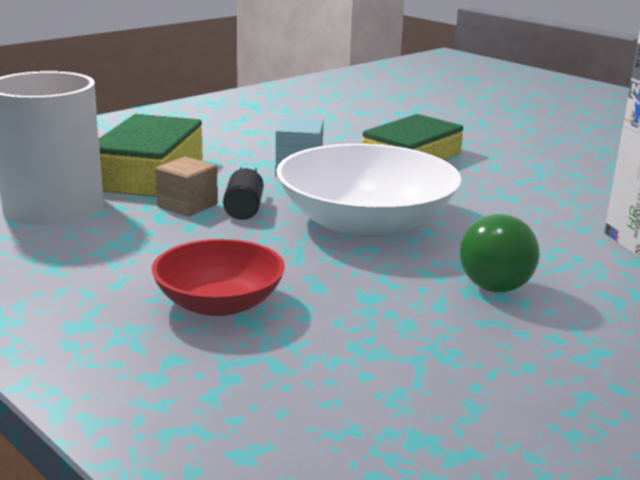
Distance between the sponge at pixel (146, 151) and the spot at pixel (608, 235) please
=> Approximately 37.8 centimetres.
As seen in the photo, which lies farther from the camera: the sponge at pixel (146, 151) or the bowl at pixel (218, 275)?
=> The sponge.
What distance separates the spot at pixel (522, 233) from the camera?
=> Approximately 57.2 centimetres.
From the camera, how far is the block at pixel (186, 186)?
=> Approximately 69.1 centimetres.
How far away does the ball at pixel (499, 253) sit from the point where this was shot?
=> Approximately 56.7 centimetres.
